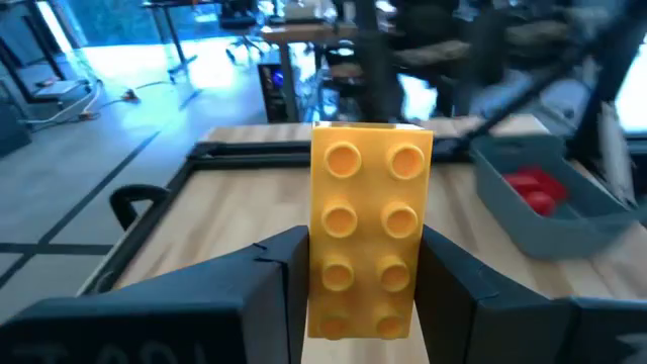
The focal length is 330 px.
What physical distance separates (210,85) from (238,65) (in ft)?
1.915

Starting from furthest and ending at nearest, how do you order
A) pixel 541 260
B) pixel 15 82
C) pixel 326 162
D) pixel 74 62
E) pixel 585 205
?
pixel 74 62, pixel 15 82, pixel 585 205, pixel 541 260, pixel 326 162

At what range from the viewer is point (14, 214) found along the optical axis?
6.450 ft

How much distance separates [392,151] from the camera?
86 mm

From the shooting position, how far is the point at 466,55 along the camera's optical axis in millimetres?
241

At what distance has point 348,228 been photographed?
90 mm

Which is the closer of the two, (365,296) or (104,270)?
(365,296)

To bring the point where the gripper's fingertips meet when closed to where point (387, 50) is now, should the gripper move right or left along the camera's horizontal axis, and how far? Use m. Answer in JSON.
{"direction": "right", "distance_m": 0.037}

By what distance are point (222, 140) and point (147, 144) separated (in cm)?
217.6

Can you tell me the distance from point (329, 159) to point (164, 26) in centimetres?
496.7

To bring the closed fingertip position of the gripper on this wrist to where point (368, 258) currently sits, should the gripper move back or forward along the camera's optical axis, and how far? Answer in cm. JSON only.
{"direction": "back", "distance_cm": 1.7}

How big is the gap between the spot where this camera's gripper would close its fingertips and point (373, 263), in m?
0.018

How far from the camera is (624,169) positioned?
497 mm

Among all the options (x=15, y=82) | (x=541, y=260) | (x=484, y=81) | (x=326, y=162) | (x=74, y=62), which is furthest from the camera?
(x=74, y=62)

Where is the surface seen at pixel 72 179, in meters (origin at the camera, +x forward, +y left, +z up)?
(2.231, 1.754, 0.038)

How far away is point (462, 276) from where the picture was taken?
0.227 ft

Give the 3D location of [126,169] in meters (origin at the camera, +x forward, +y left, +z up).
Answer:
(2.282, 1.404, 0.109)

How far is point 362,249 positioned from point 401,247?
1.1cm

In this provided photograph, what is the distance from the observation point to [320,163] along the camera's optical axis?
0.089m

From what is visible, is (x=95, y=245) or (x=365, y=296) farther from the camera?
(x=95, y=245)

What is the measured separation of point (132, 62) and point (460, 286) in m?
5.161

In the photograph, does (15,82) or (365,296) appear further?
(15,82)

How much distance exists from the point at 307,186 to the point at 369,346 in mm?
301

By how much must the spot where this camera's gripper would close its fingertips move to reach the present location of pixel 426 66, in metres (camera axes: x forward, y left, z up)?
(0.157, -0.071, 0.116)

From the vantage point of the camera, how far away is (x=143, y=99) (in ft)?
11.040

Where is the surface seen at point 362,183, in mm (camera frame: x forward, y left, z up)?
(89, -10, 0)

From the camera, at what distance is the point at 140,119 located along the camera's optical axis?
2944 millimetres
